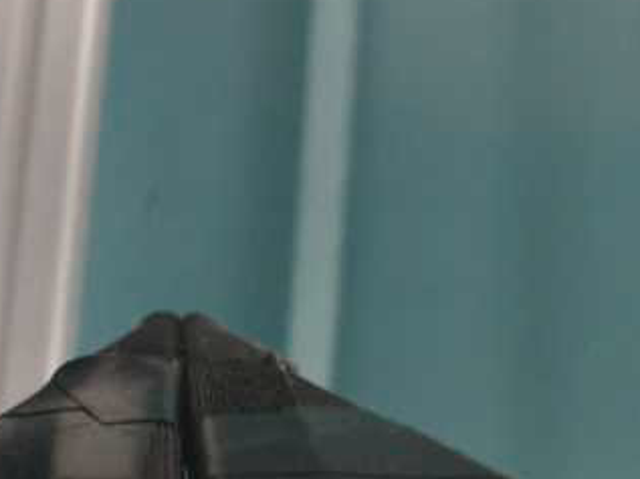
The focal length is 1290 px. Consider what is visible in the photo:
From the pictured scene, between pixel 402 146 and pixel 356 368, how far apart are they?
0.07 m

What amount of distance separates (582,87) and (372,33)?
6.4 cm

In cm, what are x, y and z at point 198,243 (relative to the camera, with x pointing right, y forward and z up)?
(-3.5, 36.8, -0.1)

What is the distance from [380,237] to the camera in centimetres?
37.6

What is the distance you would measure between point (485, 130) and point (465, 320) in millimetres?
57

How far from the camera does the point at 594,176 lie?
387 mm

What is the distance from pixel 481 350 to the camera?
1.226 feet

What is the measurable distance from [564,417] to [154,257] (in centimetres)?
12.6

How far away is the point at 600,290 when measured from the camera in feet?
1.25

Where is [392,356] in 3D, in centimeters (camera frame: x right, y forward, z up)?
(2.1, 37.1, -3.4)

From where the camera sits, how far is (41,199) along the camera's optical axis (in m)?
0.36

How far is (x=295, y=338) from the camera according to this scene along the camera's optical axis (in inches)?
14.55

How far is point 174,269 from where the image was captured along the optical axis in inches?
14.47

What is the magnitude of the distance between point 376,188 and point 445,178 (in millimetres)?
20

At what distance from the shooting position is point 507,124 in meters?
0.39

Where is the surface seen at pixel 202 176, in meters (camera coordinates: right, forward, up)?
(-0.034, 0.371, 0.018)

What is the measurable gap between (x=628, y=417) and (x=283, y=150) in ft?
0.41

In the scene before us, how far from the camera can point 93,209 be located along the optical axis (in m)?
0.37
